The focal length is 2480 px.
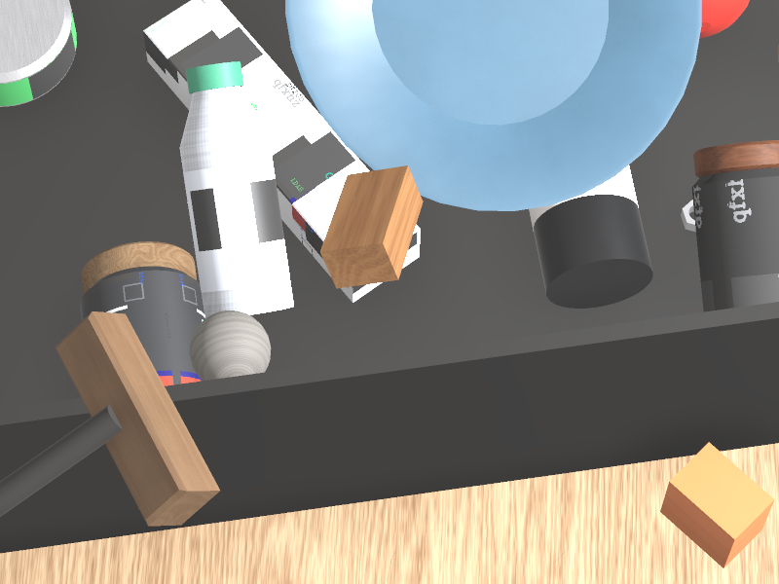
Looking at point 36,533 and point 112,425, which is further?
point 36,533

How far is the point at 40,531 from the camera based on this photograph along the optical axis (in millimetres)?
1314

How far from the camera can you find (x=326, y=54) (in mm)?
1312

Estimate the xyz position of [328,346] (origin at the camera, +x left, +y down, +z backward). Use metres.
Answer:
(0.034, 0.031, -1.385)

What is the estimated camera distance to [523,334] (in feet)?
4.558

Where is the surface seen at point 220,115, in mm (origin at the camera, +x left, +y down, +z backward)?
(90, -94, -1322)

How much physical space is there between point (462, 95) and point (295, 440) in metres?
0.214

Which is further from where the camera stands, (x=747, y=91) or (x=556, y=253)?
(x=747, y=91)

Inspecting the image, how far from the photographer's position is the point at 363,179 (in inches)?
51.22

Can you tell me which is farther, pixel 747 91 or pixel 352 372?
pixel 747 91

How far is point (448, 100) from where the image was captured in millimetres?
1329

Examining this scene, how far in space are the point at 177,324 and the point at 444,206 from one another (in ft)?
0.621

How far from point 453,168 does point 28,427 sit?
0.276 metres

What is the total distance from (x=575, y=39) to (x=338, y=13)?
13.1cm

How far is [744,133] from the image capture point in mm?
1447

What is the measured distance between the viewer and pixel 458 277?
1.404 metres

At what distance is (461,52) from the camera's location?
133.2 centimetres
